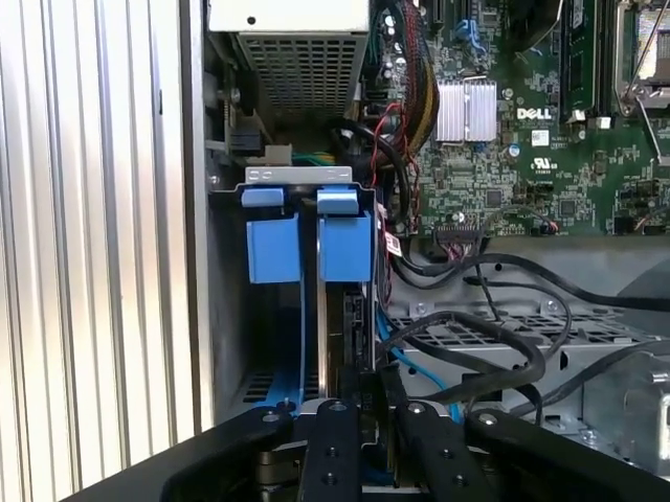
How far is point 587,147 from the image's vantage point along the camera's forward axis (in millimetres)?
316

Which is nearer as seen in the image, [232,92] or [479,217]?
[232,92]

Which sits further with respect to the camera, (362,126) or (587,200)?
(587,200)

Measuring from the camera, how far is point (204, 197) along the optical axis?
0.162 meters

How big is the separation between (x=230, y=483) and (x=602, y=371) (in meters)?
0.215

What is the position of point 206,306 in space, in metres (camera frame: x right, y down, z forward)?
(-0.051, 0.020, 0.165)

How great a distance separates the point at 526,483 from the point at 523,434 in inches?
0.40

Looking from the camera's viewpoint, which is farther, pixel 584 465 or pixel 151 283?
pixel 151 283

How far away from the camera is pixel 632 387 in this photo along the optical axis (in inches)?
7.91

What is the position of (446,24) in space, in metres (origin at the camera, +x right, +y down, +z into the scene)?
(0.083, -0.172, 0.305)

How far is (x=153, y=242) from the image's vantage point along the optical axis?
329mm

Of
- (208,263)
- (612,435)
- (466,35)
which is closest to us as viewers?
(208,263)

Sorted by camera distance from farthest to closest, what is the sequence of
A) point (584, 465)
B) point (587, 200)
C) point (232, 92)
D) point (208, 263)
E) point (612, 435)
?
point (587, 200) > point (612, 435) > point (232, 92) > point (208, 263) > point (584, 465)

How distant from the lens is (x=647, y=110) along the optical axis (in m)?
0.315

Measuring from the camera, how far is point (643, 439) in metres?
0.191

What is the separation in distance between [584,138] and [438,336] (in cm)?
20.2

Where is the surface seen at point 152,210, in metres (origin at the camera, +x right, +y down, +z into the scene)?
(-0.145, -0.037, 0.328)

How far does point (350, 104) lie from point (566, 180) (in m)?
0.186

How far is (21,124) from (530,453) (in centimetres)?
39.5

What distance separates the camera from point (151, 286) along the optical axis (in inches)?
13.02

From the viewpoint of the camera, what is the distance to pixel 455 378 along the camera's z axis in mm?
226

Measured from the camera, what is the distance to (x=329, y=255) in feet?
0.562

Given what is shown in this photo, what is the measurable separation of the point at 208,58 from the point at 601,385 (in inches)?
10.06
